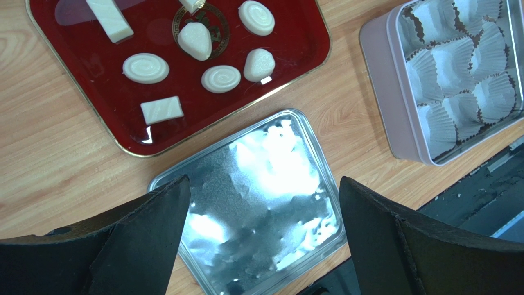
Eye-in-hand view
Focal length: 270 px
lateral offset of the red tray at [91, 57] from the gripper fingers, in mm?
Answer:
Approximately 157 mm left.
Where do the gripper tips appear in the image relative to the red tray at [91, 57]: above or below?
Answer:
The gripper tips appear below the red tray at [91, 57] in the image.
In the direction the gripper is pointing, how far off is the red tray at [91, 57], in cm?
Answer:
13.3 cm more.
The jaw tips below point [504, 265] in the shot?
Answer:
No.
